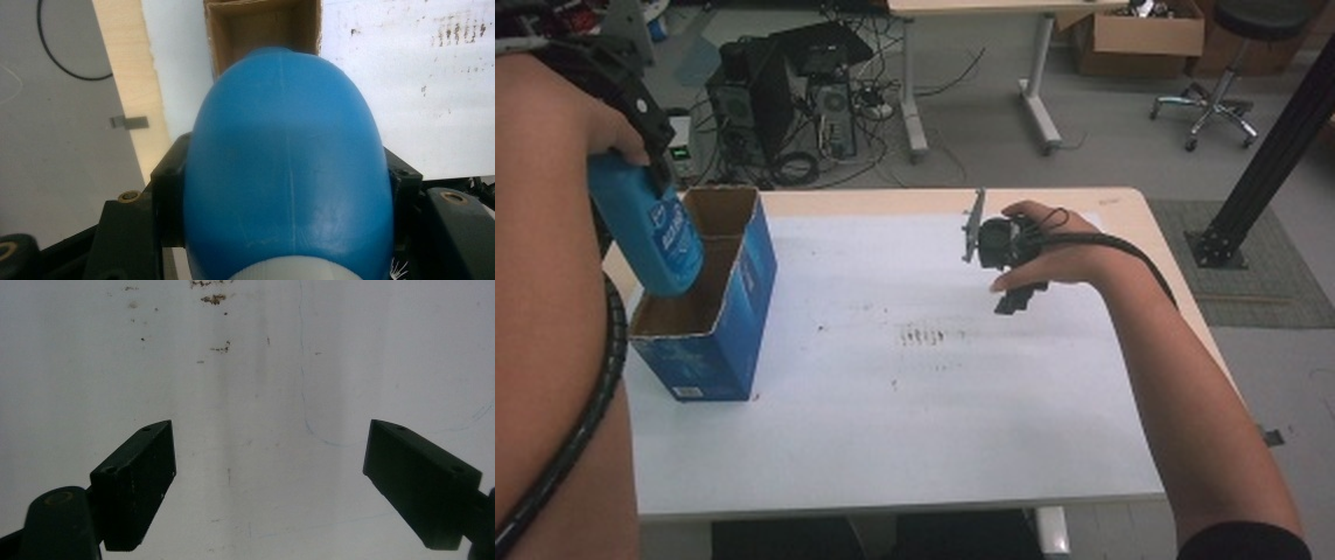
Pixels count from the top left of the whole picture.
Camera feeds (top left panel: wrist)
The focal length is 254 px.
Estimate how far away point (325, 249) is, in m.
0.06
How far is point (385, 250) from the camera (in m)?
0.07
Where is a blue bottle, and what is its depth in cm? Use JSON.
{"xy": [285, 175], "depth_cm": 6.5}
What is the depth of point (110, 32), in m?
0.40
